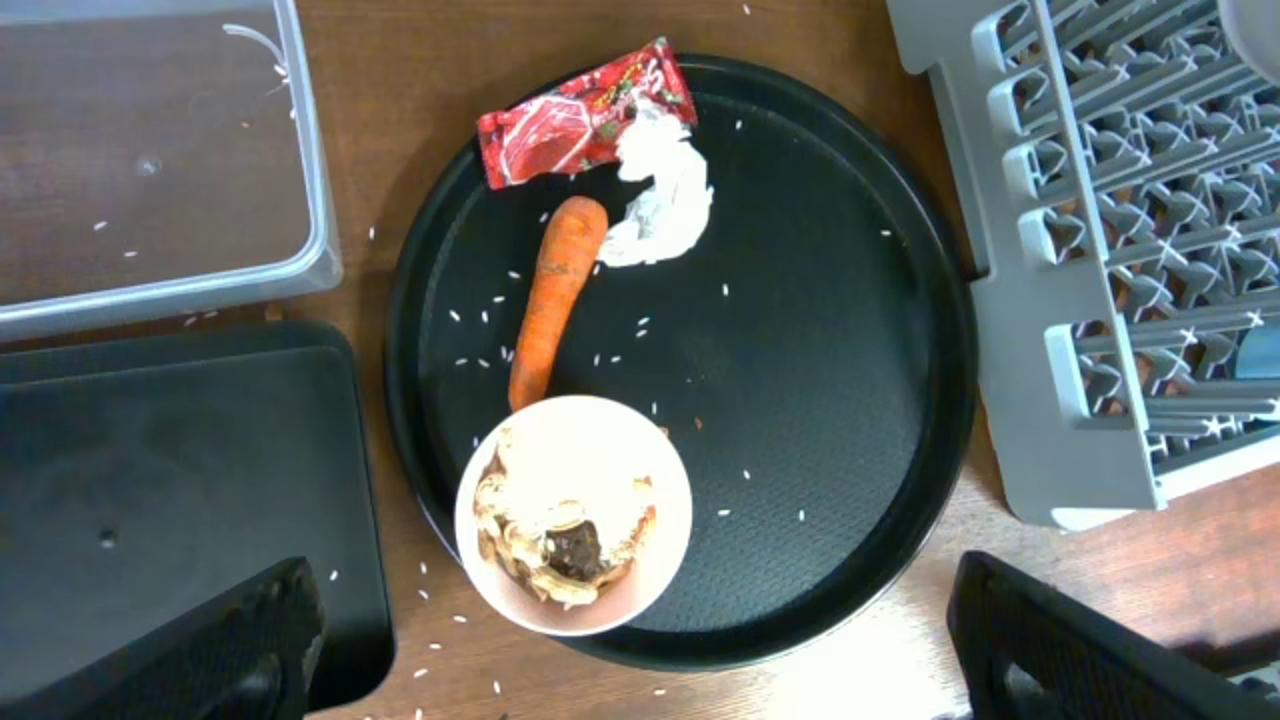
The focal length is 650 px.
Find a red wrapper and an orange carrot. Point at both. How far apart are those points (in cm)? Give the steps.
Red wrapper: pixel (585, 117), depth ≈ 37.8 cm
Orange carrot: pixel (555, 301), depth ≈ 36.1 cm
Difference in the image plane ≈ 11.0 cm
Depth difference = 37.8 - 36.1 = 1.7 cm
Distance = √(difference in the image plane² + depth difference²) = √(11.0² + 1.7²) = 11.1 cm
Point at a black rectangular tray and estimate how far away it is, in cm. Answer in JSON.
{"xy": [181, 501], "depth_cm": 33.4}
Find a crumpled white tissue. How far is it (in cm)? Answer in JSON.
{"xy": [667, 201], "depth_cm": 38.7}
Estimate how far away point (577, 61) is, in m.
0.404
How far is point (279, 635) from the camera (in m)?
0.084
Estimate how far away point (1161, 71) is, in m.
0.432
